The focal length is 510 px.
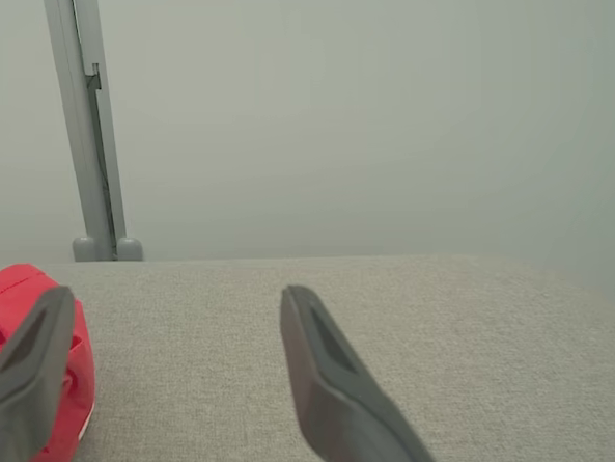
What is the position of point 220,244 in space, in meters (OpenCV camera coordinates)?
(-0.136, 0.021, 0.807)

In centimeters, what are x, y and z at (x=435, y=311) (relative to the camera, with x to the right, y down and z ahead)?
(9.4, 6.2, 42.8)

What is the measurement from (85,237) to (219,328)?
49.7 cm

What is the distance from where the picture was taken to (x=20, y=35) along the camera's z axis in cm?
62.9

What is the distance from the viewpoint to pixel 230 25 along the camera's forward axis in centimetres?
66.5

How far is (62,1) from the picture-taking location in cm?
62.5

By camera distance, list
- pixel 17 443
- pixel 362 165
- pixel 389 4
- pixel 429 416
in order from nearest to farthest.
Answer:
1. pixel 17 443
2. pixel 429 416
3. pixel 389 4
4. pixel 362 165

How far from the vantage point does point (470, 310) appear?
437mm

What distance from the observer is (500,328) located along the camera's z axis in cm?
41.8

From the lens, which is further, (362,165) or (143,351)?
(362,165)

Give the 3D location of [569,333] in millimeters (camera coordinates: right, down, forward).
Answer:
(183, 75, 423)

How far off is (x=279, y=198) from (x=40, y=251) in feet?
1.297

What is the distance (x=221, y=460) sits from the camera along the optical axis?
269 millimetres

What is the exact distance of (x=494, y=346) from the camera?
0.393 meters

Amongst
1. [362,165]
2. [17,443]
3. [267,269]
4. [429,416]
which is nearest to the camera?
[17,443]

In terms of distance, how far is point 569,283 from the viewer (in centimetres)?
50.5

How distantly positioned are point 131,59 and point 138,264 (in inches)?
13.05

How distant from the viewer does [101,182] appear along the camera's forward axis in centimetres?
74.7

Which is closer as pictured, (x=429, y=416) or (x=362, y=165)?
(x=429, y=416)

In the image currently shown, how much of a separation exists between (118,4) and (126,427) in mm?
554

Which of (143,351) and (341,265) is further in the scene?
(341,265)

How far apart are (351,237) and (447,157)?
0.171 m

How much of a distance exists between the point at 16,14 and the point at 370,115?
1.624ft
